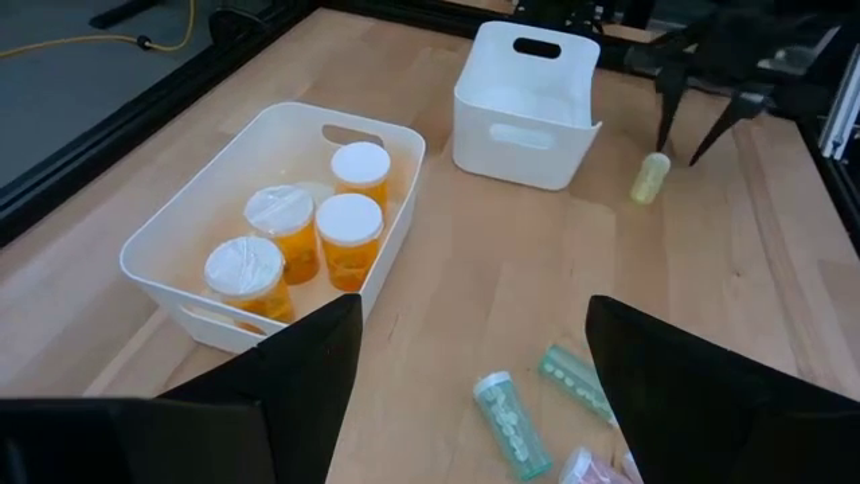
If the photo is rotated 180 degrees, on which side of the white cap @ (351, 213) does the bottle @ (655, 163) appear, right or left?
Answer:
left
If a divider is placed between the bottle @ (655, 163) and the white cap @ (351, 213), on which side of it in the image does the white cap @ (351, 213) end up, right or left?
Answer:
left
